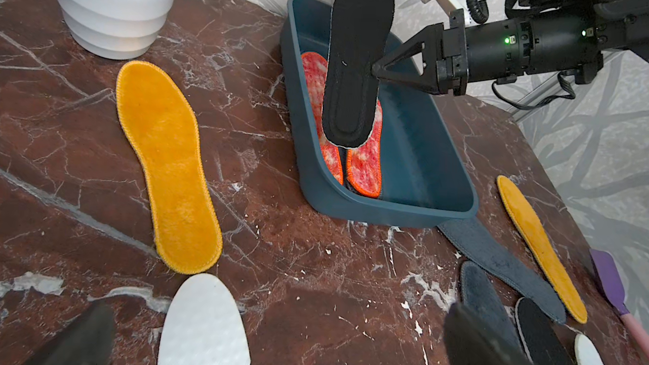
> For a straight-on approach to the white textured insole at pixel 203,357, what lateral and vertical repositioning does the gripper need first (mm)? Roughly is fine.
61 to the left, 171 down
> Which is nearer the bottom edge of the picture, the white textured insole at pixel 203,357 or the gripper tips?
the white textured insole at pixel 203,357
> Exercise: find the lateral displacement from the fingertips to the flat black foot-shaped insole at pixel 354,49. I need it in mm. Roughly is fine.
85 to the right
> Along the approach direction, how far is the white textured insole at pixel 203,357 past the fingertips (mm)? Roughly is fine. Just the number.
93
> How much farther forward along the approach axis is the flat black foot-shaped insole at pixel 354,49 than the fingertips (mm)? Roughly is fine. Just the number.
320
